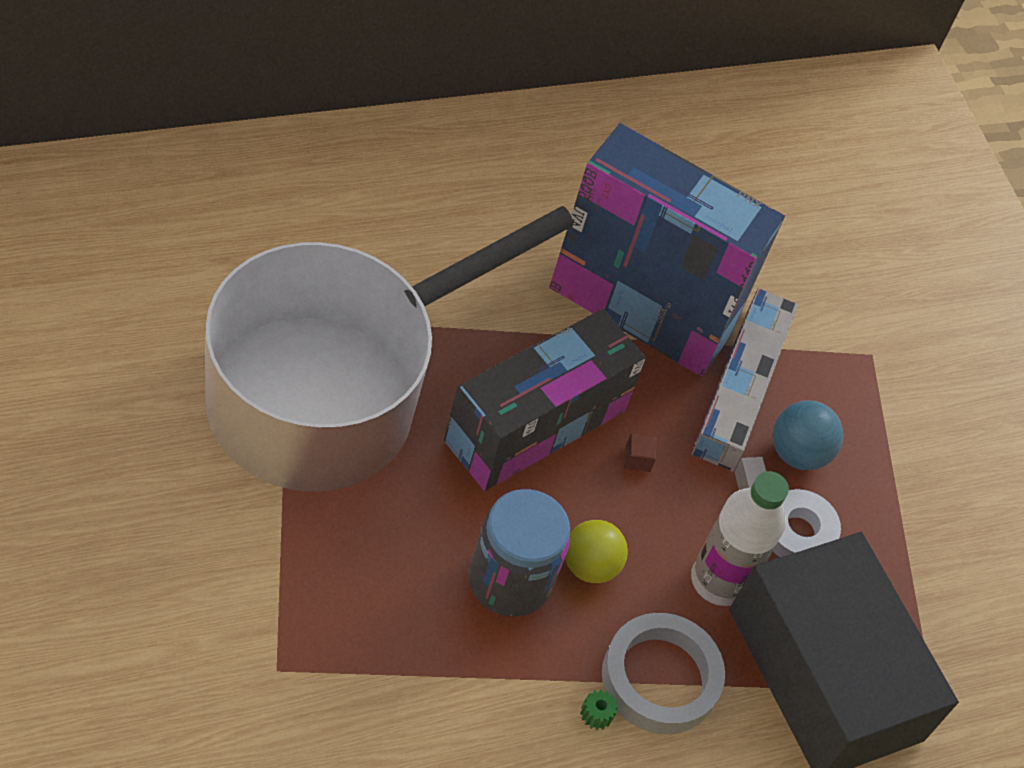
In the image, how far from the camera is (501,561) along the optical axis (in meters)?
1.571

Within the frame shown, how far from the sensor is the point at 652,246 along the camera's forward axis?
1.727 metres

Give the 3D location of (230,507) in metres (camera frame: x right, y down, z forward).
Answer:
(-0.252, 0.111, 1.657)

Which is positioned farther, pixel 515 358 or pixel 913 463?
pixel 913 463

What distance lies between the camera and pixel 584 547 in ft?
5.367

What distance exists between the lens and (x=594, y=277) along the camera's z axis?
1.804 meters

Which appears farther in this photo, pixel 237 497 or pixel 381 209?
pixel 381 209

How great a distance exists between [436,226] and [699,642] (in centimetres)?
51.7

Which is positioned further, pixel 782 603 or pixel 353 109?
pixel 353 109

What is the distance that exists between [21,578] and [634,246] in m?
0.632

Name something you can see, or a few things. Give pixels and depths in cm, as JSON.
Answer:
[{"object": "gear", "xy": [599, 709], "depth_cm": 160.6}, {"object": "ball", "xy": [596, 551], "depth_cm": 163.3}]

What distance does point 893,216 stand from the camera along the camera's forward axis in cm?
198.6

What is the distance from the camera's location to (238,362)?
5.705 feet

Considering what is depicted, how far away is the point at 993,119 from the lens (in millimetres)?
2987

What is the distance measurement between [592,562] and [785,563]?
6.66 inches

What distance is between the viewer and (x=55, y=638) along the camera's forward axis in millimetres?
1560

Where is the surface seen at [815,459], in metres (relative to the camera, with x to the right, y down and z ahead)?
(0.286, 0.071, 1.740)

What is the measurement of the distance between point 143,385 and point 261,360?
4.42 inches
